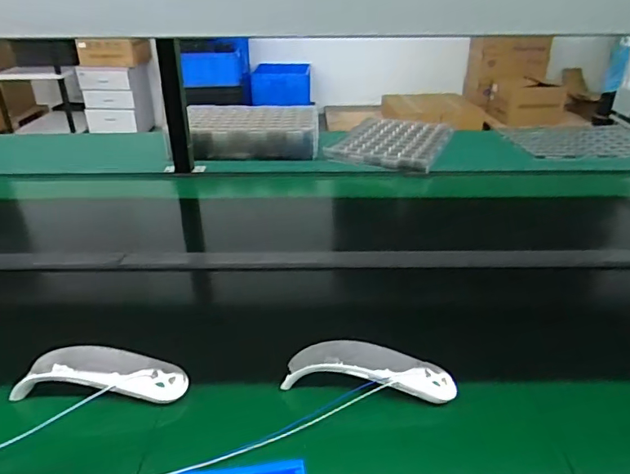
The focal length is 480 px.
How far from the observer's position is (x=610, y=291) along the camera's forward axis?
60.73 inches

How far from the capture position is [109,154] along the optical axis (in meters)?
2.16

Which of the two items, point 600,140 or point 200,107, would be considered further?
point 200,107

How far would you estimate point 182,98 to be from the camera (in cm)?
107.6

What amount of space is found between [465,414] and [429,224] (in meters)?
1.46

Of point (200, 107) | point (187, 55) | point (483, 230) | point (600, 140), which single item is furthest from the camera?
point (187, 55)

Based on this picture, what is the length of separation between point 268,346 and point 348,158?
0.54 meters

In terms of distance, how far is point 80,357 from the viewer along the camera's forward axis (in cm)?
55.3

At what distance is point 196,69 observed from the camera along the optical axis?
270.1 cm

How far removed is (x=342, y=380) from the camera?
0.55m

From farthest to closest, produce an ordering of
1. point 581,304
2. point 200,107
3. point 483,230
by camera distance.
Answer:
point 483,230 > point 581,304 > point 200,107

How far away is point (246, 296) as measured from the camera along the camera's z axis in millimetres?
1296

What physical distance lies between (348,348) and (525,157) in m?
0.87

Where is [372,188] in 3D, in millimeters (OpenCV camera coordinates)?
(147, -124, 1219)

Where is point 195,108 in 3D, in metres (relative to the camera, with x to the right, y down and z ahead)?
(-0.338, -0.363, 1.348)

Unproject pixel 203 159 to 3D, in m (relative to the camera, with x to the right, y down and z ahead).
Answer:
(-0.283, -0.196, 1.213)

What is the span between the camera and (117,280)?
129.8 centimetres

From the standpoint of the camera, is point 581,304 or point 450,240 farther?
point 450,240

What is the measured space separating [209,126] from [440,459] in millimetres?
952

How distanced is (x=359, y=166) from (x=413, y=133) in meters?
0.22

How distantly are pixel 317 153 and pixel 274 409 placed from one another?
2.578 feet

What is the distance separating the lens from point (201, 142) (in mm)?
1208

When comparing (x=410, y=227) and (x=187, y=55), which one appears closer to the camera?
(x=410, y=227)
